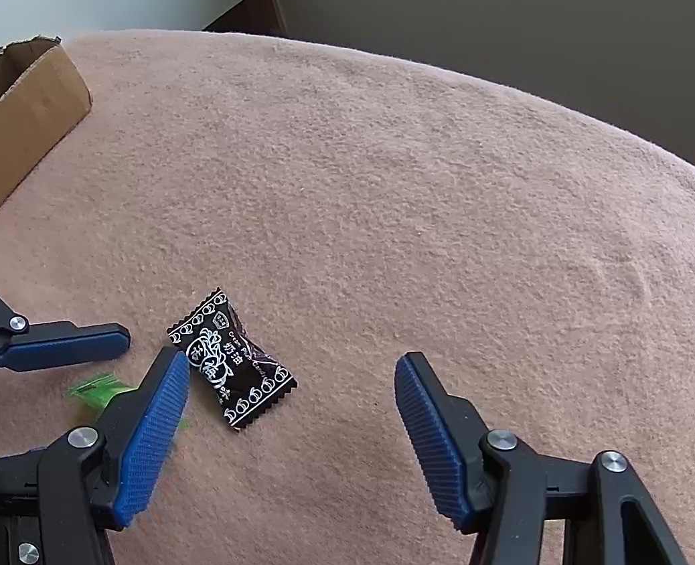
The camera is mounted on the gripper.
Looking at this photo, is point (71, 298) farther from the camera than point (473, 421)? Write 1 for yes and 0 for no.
1

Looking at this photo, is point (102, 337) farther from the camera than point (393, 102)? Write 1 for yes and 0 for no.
0

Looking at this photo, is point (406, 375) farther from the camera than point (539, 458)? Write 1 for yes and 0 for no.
1

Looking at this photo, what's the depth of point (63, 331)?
13.5 centimeters.

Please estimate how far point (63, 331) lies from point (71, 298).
4.2 centimeters.

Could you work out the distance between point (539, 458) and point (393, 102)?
18.6 centimeters.

